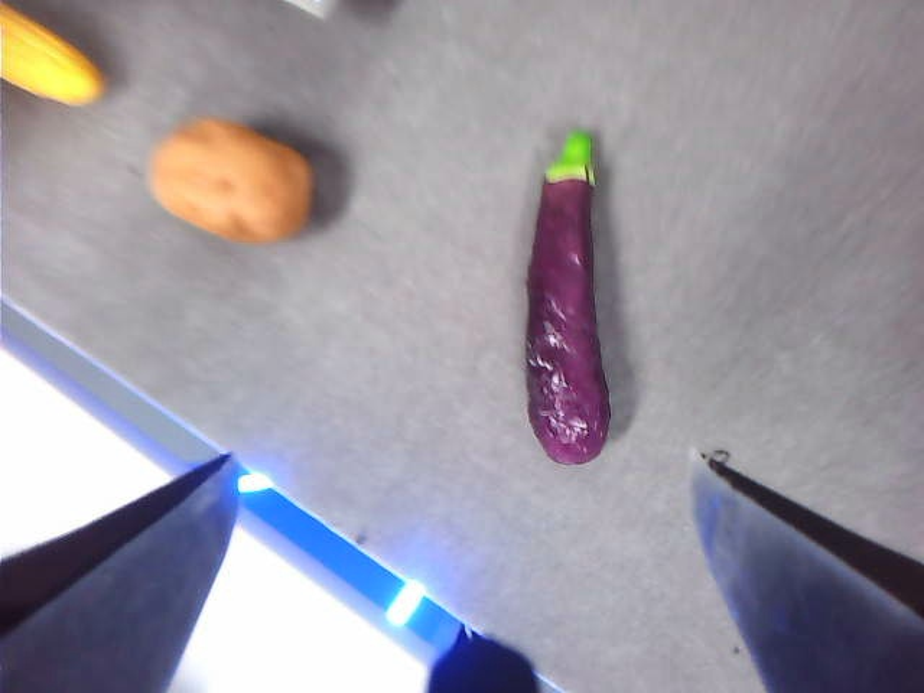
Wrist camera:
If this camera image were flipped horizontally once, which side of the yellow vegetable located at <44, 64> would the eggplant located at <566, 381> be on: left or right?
left

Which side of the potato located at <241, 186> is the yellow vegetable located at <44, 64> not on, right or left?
right

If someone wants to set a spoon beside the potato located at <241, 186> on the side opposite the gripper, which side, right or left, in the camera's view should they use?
left

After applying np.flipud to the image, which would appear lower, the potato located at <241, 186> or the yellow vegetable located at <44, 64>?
the yellow vegetable

